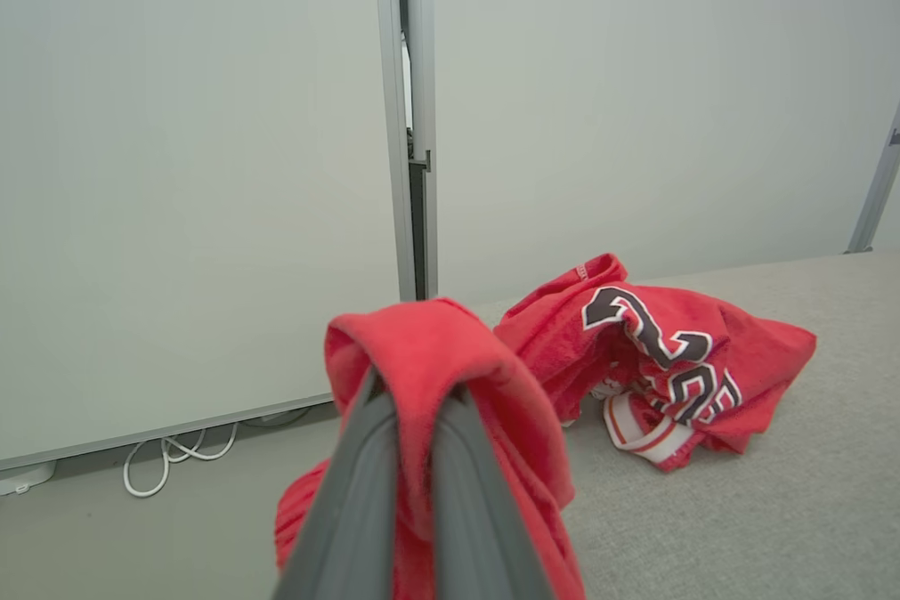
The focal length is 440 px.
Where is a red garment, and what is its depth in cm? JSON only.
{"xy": [693, 365], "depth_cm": 24.4}
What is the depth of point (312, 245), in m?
0.709
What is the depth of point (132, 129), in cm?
57.4
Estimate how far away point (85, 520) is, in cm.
69.7
